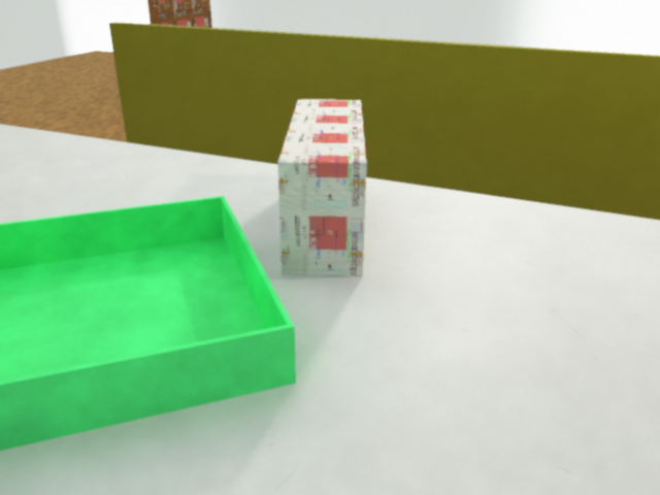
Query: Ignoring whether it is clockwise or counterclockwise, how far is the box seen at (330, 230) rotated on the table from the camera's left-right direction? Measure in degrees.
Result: ~89°
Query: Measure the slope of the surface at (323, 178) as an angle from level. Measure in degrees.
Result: ~90°
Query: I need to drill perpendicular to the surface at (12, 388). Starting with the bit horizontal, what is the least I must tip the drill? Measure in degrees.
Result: ~1°
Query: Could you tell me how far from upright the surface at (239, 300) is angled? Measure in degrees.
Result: ~90°
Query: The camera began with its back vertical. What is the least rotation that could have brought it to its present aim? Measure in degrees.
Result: ~27°
